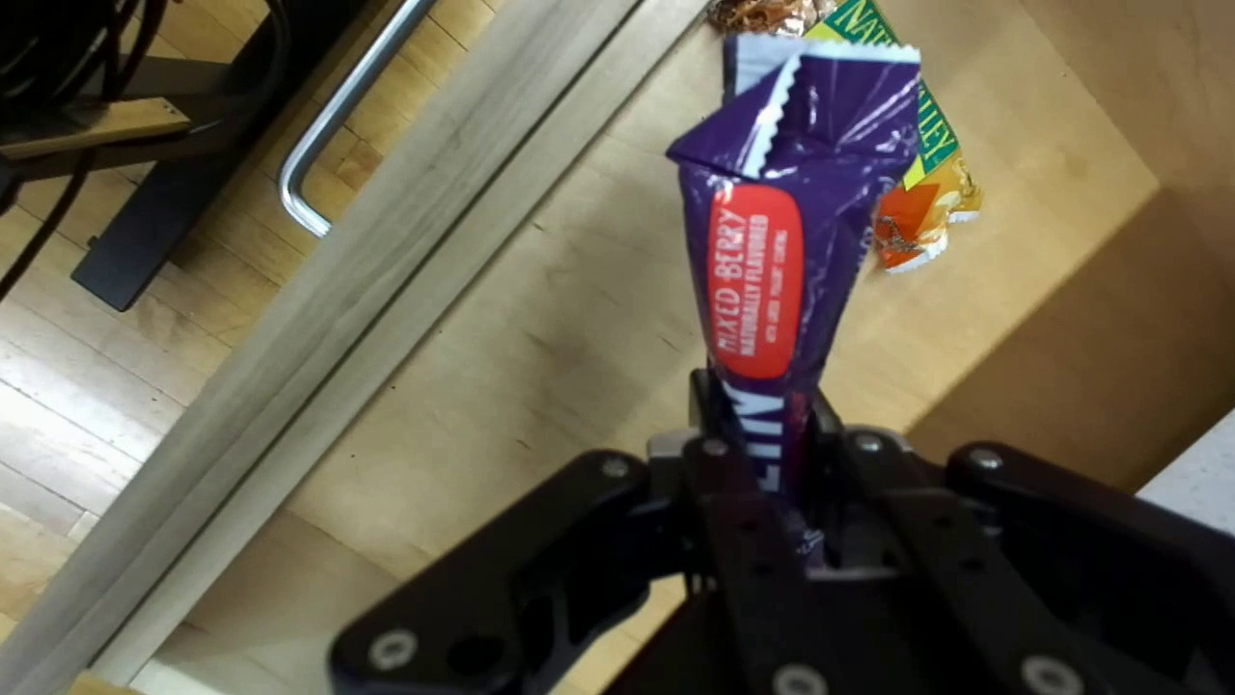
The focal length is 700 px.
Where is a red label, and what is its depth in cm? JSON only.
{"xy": [756, 220], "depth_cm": 12.0}
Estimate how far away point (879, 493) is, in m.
0.110
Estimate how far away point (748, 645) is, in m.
0.073
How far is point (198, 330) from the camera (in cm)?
97.5
